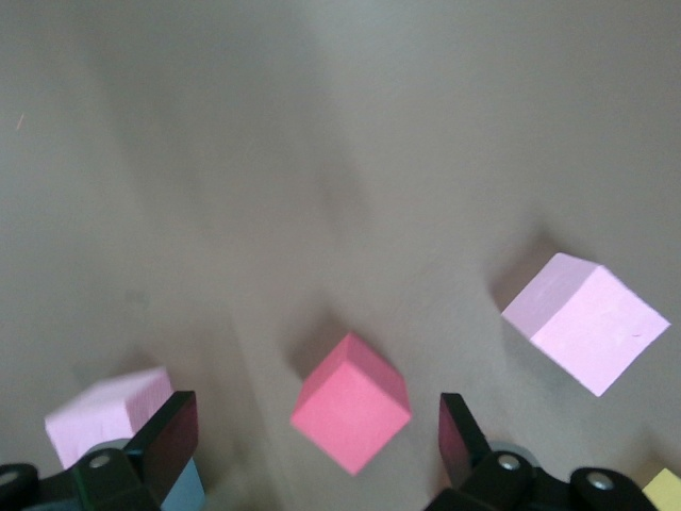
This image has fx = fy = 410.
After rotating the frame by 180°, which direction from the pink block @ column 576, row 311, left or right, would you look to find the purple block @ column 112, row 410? right
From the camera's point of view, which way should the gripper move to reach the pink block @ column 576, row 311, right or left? right
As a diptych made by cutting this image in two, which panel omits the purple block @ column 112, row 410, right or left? right
